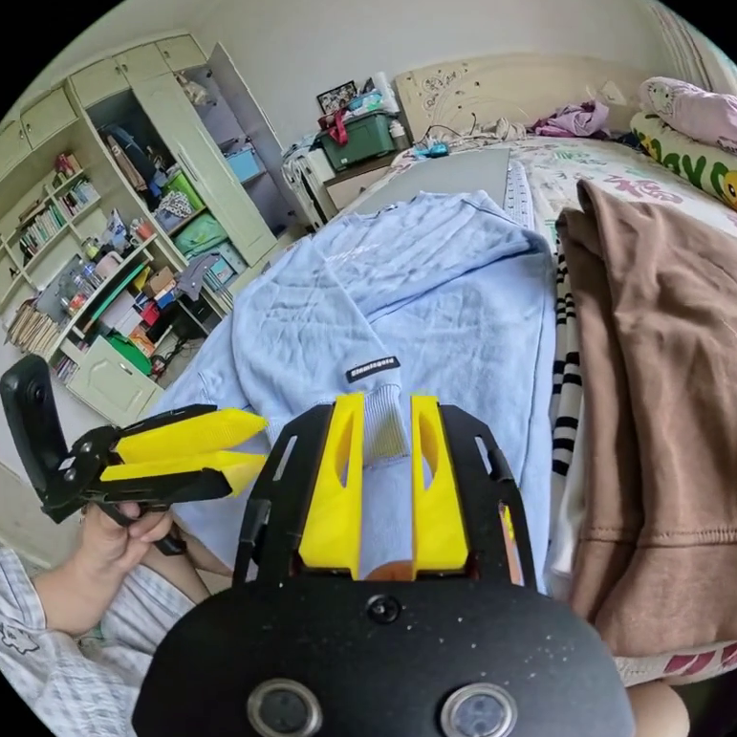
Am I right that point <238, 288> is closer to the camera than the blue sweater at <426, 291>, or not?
No.
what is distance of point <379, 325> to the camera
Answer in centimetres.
30.0 cm.
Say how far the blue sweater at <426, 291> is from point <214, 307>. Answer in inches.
83.4 in.
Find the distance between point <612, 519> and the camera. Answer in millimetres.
87 mm.
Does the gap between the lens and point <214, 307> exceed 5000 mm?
No.
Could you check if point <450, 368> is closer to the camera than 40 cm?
Yes.
